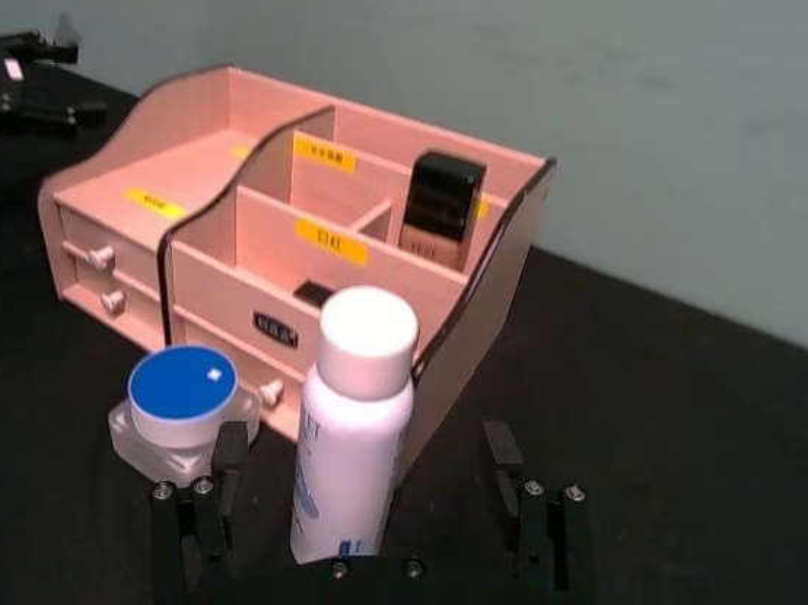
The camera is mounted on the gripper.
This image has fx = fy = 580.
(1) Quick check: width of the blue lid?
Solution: Looks like 0.053 m.
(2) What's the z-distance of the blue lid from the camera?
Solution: Close to 0.288 m.
